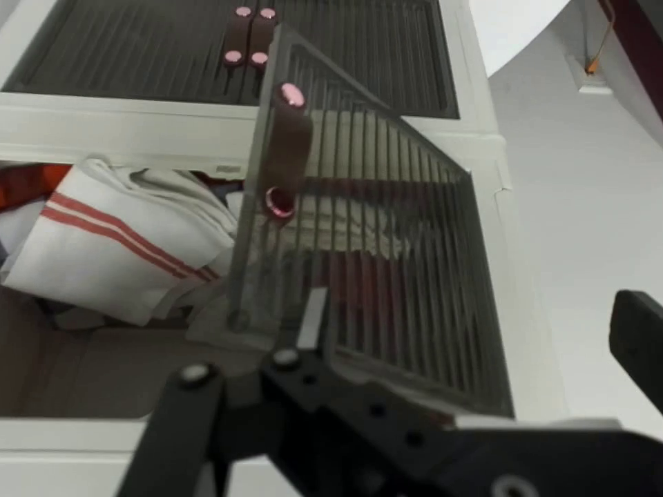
Which is the more distant of point 460,330 and point 480,89? -> Point 480,89 is the farther one.
How far away does the towels seen at 126,234 sit from the point where this was shot? -> About 46 centimetres from the camera.
Please determine how far apart point 561,90 and the towels seen at 126,234 are. -> Approximately 84 centimetres.
Please report the distance between the lens and point 469,32. -> 52 centimetres.
